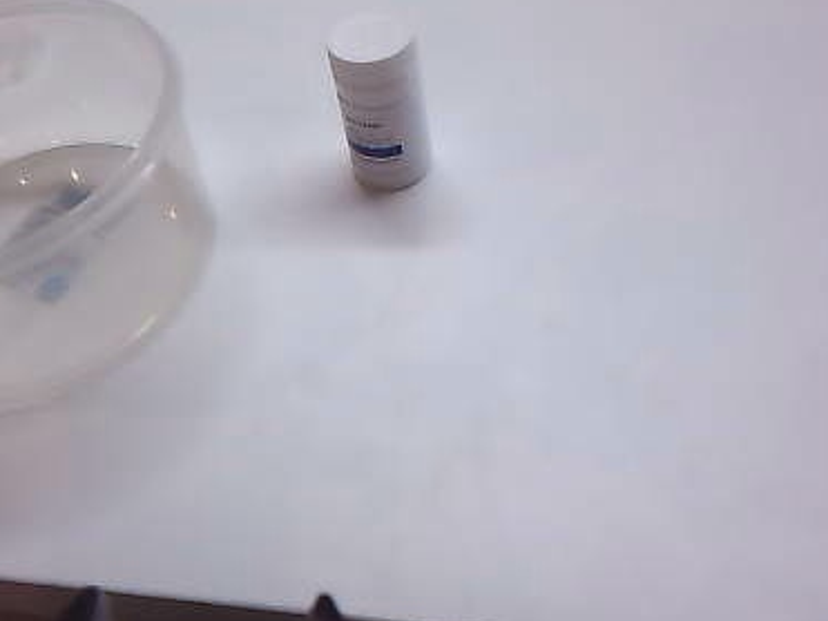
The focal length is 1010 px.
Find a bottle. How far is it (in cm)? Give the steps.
Position in the image: (369, 45)
Opposite edges: (368, 14), (390, 187)
Size in the image = sqrt((390 - 368)**2 + (187 - 14)**2) = 174 px
Physical size ~ 6.9 cm
Depth = focal length * physical size / size in the image = 1010 * 6.9 / 174 = 40.1 cm
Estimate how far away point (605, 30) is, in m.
0.449
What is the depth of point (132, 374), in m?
0.364
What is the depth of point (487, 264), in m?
0.368
